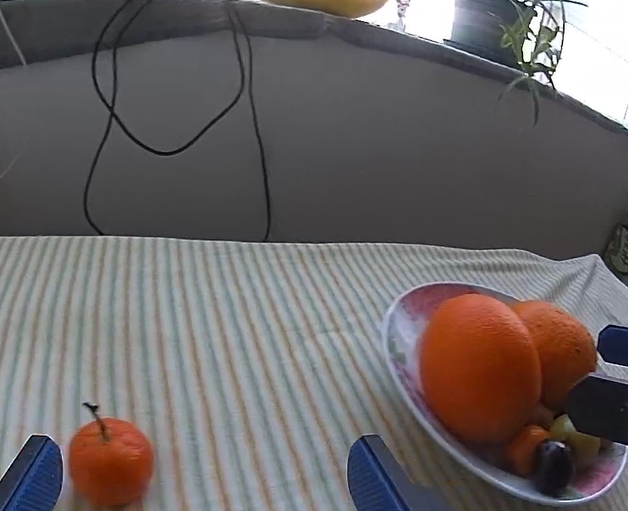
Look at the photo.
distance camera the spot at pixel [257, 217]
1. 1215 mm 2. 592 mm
2
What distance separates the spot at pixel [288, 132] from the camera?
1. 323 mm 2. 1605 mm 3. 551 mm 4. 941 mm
3
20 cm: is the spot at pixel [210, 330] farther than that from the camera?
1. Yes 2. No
1
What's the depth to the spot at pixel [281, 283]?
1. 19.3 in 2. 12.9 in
2
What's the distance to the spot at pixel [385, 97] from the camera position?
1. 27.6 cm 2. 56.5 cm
2
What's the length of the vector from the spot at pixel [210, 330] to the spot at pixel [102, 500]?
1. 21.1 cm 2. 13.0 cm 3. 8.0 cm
2
